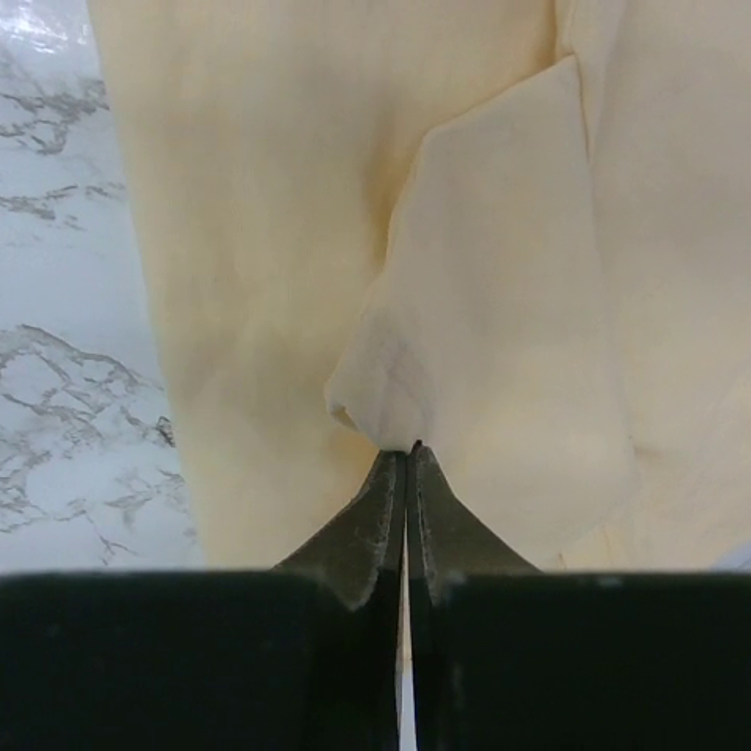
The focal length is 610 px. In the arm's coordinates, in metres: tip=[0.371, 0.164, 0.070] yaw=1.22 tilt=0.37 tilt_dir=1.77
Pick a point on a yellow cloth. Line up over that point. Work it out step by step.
Yellow cloth: pixel (639, 312)
Going straight down, the gripper lands at: (369, 379)
Offset right in the image ≈ 0.105 m
Offset up in the image ≈ -0.011 m, after correcting for the viewing angle (in raw pixels, the point is above the landing spot)
Image right, in the arm's axes = (cos(yaw), sin(yaw)) = (cos(1.22), sin(1.22)) = (0.344, 0.939)
Image up, in the arm's axes = (-sin(yaw), cos(yaw)) = (-0.939, 0.344)
Move = offset right * image right + offset up * image up = 0.105 * (0.344, 0.939) + (-0.011) * (-0.939, 0.344) = (0.046, 0.095) m
Target = tip + move = (0.371, 0.164) + (0.046, 0.095) = (0.417, 0.259) m
Length of the move = sqrt(0.046^2 + 0.095^2) = 0.106 m
Lined up to begin with (within 0.02 m)? 0.106 >= 0.02, so no
